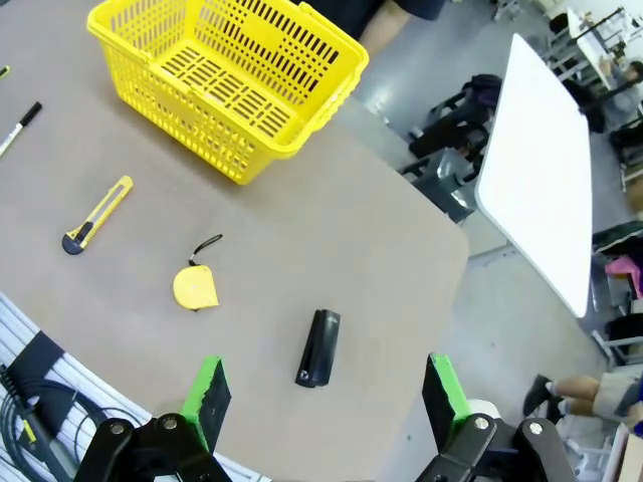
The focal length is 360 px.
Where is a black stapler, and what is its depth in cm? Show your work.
Position in the image: (315, 366)
Opposite edges: (310, 386), (332, 311)
Size in pixels = sqrt((332 - 310)^2 + (386 - 311)^2) = 78 px
Real size ≈ 11.6 cm
Depth = focal length * real size / size in pixels = 360 * 11.6 / 78 = 53.5 cm
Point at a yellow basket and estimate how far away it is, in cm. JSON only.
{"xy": [239, 77], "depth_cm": 60.9}
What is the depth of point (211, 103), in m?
0.368
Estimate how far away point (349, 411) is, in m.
0.549
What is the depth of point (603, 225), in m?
2.960
